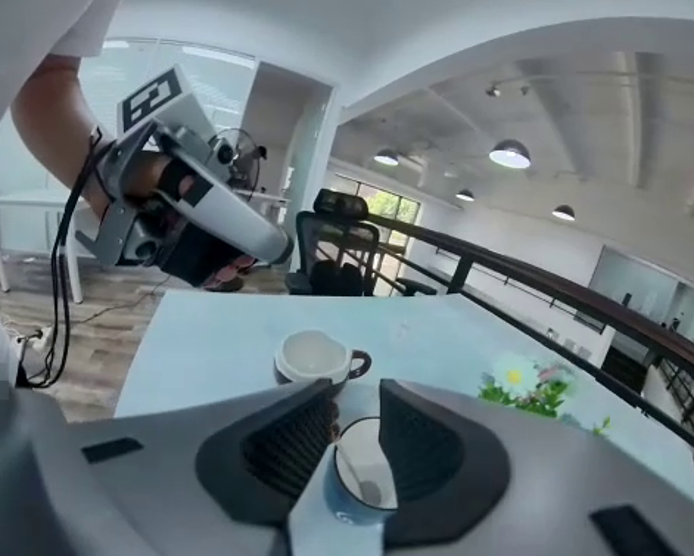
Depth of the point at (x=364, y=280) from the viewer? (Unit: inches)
53.0 in
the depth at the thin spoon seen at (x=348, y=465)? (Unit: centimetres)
13.5 cm
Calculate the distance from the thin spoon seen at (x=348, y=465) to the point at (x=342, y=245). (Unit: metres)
1.245 m
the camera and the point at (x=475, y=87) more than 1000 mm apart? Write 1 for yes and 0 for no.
1
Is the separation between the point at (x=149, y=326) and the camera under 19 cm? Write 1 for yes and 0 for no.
0
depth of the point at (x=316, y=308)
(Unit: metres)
0.536 m
